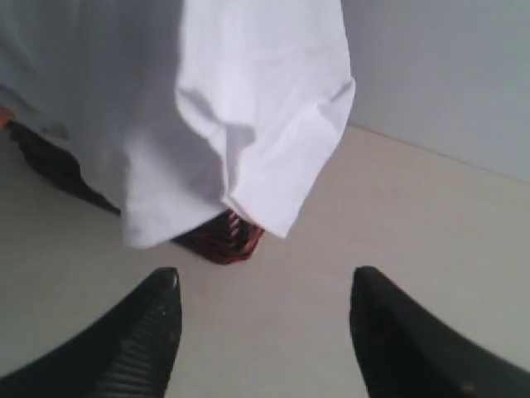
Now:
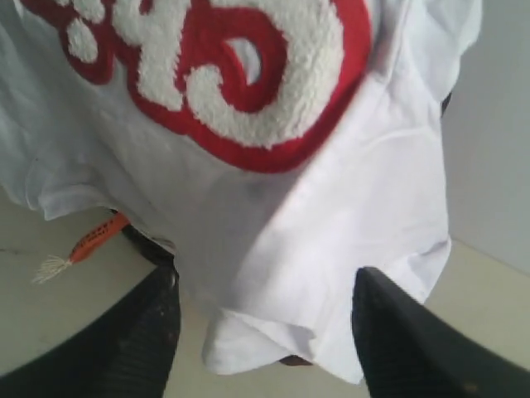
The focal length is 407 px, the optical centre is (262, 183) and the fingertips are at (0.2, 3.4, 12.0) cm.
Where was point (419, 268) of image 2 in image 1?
[328, 113]
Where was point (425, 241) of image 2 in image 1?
[332, 81]
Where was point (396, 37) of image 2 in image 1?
out of view
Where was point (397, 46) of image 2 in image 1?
out of view
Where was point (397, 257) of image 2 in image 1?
[306, 102]
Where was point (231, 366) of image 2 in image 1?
[151, 234]
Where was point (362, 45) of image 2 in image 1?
out of view
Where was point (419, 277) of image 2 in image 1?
[329, 121]
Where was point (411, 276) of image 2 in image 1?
[323, 120]
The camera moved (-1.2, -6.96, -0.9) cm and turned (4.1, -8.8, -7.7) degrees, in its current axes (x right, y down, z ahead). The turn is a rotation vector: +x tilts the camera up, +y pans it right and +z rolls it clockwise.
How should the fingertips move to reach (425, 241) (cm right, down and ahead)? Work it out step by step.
In image 1: (332, 81)
Lens distortion: small
With the camera's turn undone = (332, 81) rotated by (-4.1, 8.8, 7.7) degrees = (409, 123)
Shift in y = 123 - 241 = -118 px
Pixels from centre = 123 - 183 = -60 px
Depth = (focal length × move down - pixels from centre × move ahead) / shift = (407 × (-6.96) - (-60) × (-0.9)) / (-118) = (-2832.72 - 54) / (-118) = -2886.72 / (-118) = 24.5 cm
Right of the camera ≈ 9.6 cm
Down from the camera ≈ 3.5 cm
From the fingertips = (right, down, depth) - fingertips = (9.6, 3.5, 24.5) - (0.2, 3.4, 12.0) = (9.4, 0.1, 12.5) cm
Between the fingers? no
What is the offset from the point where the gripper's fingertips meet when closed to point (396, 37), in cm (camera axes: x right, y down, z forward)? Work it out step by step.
In image 1: out of view, so can't triangulate
Estimated depth ≈ 14.0 cm
Right of the camera ≈ 4.5 cm
Down from the camera ≈ -4.9 cm
From the fingertips = (right, down, depth) - fingertips = (4.5, -4.9, 14.0) - (0.2, 3.4, 12.0) = (4.3, -8.3, 2.0) cm
Between the fingers? no
